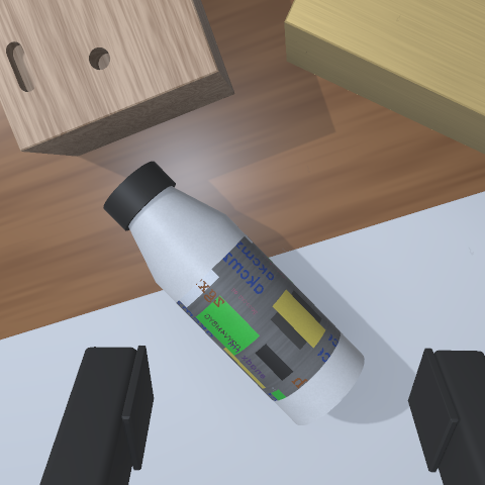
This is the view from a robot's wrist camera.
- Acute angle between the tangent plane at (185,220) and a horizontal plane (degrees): 38
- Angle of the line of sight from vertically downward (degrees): 9
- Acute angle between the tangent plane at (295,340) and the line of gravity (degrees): 65
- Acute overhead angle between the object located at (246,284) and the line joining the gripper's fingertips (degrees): 45
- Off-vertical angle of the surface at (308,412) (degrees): 66
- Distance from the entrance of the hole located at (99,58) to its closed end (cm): 1
